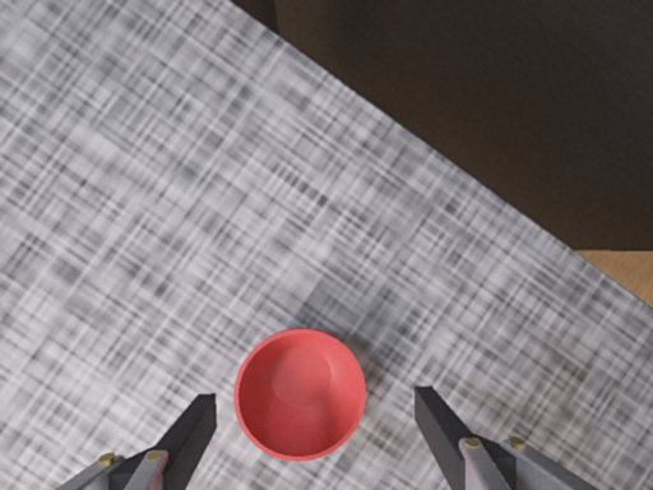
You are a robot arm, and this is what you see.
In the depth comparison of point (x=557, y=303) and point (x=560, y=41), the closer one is point (x=557, y=303).
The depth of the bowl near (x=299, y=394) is 9.6 inches.
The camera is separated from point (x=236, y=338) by 9.7 inches.
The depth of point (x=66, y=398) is 9.4 inches.
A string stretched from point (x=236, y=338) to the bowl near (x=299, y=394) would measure 2.4 inches.
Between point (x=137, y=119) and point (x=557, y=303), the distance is 13.6 inches.
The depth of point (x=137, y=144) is 9.6 inches.
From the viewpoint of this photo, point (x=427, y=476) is 10.0 inches away.
